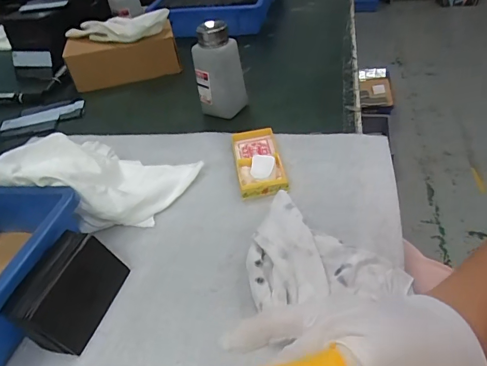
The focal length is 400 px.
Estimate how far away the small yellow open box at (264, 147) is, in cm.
48.8
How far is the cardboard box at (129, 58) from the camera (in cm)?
71.7
